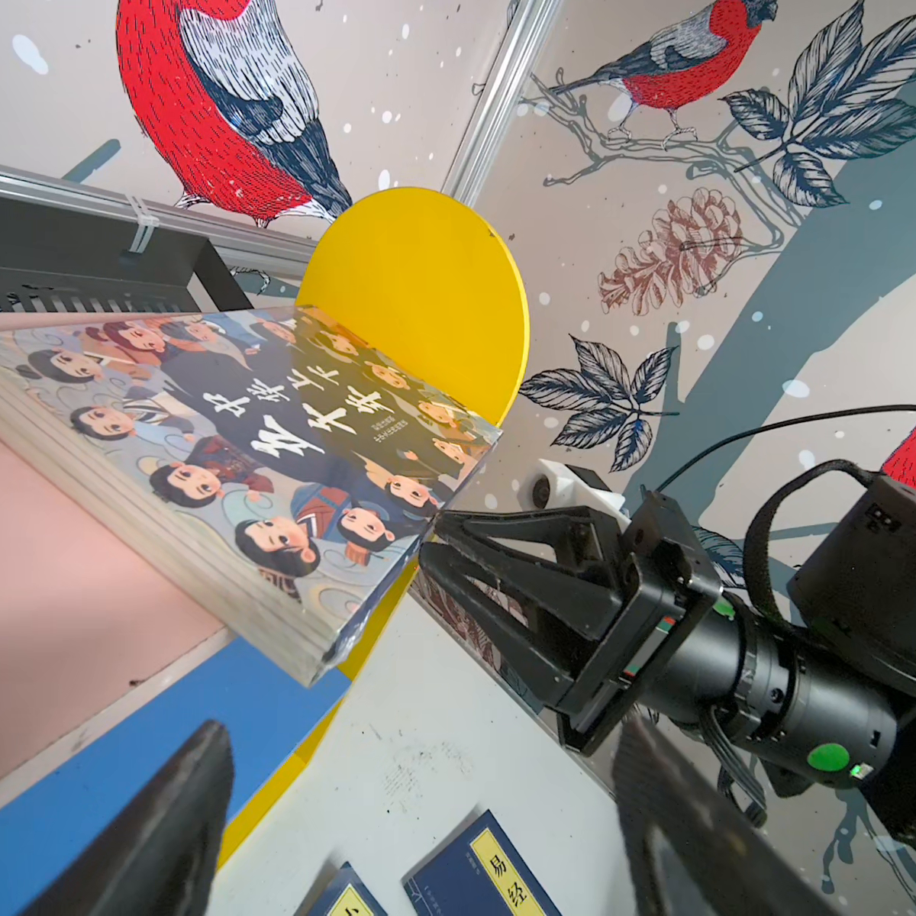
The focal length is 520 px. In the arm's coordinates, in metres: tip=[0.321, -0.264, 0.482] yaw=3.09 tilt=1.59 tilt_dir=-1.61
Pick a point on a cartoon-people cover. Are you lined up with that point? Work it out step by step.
Cartoon-people cover: pixel (230, 460)
Going straight down, the gripper lands: below the image
Offset right in the image ≈ -0.064 m
Offset up in the image ≈ 0.118 m
Image right, in the arm's axes = (cos(yaw), sin(yaw)) = (cos(3.09), sin(3.09)) = (-0.999, 0.052)
Image up, in the arm's axes = (-sin(yaw), cos(yaw)) = (-0.052, -0.999)
Move = offset right × image right + offset up × image up = -0.064 × (-0.999, 0.052) + 0.118 × (-0.052, -0.999) = (0.058, -0.121) m
Target = tip + move = (0.321, -0.264) + (0.058, -0.121) = (0.379, -0.385) m
Distance to move = √(0.058² + (-0.121)²) = 0.134 m
Lined up (within 0.02 m)? 0.134 ≥ 0.02, so no
